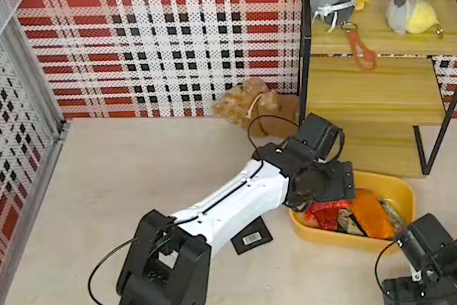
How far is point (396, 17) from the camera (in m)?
0.871
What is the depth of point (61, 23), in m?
1.078
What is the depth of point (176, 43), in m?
1.131
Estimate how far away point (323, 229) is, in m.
0.997
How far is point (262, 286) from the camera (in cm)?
96.4
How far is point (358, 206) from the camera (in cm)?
100.9
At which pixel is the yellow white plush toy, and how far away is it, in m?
(406, 15), 0.866 m
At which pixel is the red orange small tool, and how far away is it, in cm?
(365, 59), 86.2 cm
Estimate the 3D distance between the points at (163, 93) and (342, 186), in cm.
58.2
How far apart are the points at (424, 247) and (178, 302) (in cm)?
32.9
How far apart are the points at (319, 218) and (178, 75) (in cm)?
49.4
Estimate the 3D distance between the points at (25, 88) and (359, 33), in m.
0.758
